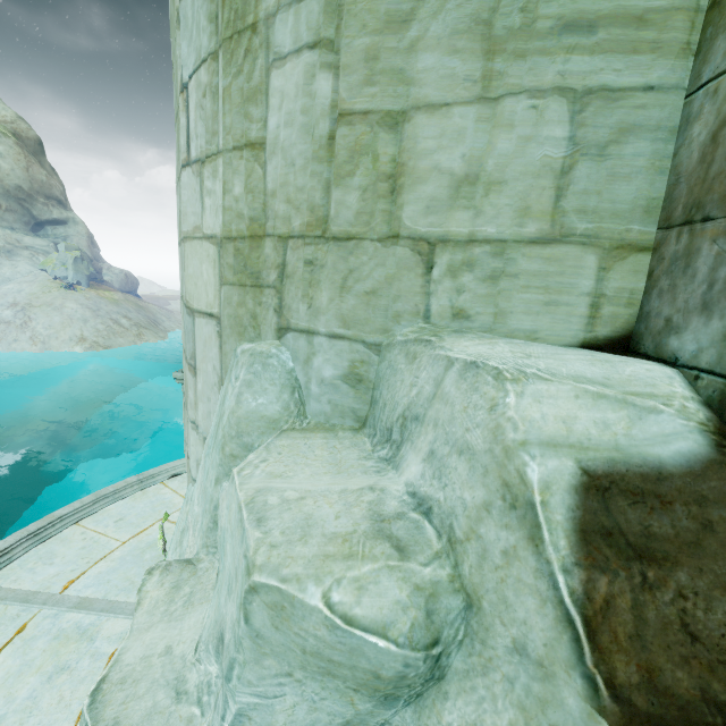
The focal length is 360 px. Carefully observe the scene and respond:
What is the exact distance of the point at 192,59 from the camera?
1.78m

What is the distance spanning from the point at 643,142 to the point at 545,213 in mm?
285

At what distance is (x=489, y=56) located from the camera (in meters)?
1.03

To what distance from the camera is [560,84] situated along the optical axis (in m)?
0.98

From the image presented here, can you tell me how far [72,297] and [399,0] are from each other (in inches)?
2234

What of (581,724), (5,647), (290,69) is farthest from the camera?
(5,647)

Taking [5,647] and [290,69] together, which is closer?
[290,69]

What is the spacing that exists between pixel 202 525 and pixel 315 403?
818 millimetres

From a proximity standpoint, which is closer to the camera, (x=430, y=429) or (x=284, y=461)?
(x=430, y=429)

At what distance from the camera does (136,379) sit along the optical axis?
41438 mm

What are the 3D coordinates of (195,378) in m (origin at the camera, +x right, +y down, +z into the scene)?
(-1.03, 0.09, 2.23)

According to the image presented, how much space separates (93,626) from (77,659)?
462mm

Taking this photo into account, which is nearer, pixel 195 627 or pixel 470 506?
pixel 470 506

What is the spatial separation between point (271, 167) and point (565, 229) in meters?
1.10

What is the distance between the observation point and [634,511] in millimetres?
724

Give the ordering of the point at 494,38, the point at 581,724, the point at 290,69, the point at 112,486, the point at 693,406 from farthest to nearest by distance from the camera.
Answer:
1. the point at 112,486
2. the point at 290,69
3. the point at 494,38
4. the point at 693,406
5. the point at 581,724

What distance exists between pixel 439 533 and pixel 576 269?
2.75 feet

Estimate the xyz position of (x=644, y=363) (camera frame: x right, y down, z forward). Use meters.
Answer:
(0.71, 0.00, 0.92)

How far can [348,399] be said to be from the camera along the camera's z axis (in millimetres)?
1402

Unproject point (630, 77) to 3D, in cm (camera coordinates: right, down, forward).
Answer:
(70, -74, 95)

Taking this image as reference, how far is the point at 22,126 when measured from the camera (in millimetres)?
50625

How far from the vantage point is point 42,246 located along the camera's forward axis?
4903 centimetres

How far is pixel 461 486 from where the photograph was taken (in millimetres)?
875
